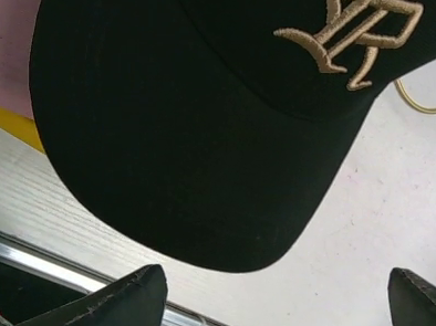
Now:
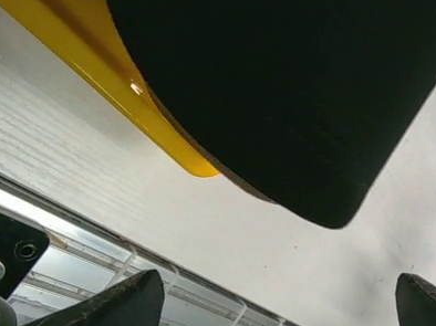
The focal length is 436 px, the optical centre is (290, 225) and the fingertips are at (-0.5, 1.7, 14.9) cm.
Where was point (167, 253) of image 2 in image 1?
[194, 307]
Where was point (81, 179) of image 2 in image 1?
[112, 251]
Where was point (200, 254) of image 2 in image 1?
[224, 306]
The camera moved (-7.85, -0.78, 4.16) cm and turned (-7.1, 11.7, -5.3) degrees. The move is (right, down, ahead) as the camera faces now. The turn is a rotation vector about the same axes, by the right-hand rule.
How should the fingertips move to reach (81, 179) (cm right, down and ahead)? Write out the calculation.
In image 1: (112, 251)
Lens distortion: small
Without the rotation = (112, 251) rotated by (7.1, -11.7, 5.3) degrees = (-3, 174)
Parallax in x = -3 - 81 = -84 px
Pixels from centre = -3 - 290 = -293 px
Depth = (focal length · move right - pixels from centre · move ahead) / parallax = (436 · (-7.85) - (-293) · 4.16) / (-84) = (-3422.6 - (-1218.88)) / (-84) = -2203.72 / (-84) = 26.2 cm
Right of the camera = (x - centre x) · depth / focal length = (81 - 290) · 26.2 / 436 = -12.6 cm
Down from the camera = (y - centre y) · depth / focal length = (179 - 225) · 26.2 / 436 = -2.8 cm
From the fingertips = (right, down, depth) - fingertips = (-12.6, -2.8, 26.2) - (-0.5, 1.7, 14.9) = (-12.1, -4.5, 11.3) cm
Would the fingertips close on that exact spot? no
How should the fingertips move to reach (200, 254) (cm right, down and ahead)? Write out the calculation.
In image 1: (224, 306)
Lens distortion: small
Without the rotation = (224, 306) rotated by (7.1, -11.7, 5.3) degrees = (125, 243)
Parallax in x = 125 - 200 = -75 px
Pixels from centre = 125 - 290 = -165 px
Depth = (focal length · move right - pixels from centre · move ahead) / parallax = (436 · (-7.85) - (-165) · 4.16) / (-75) = (-3422.6 - (-686.4)) / (-75) = -2736.2 / (-75) = 36.5 cm
Right of the camera = (x - centre x) · depth / focal length = (200 - 290) · 36.5 / 436 = -7.5 cm
Down from the camera = (y - centre y) · depth / focal length = (254 - 225) · 36.5 / 436 = 2.4 cm
From the fingertips = (right, down, depth) - fingertips = (-7.5, 2.4, 36.5) - (-0.5, 1.7, 14.9) = (-7.0, 0.7, 21.6) cm
Would the fingertips close on that exact spot? no
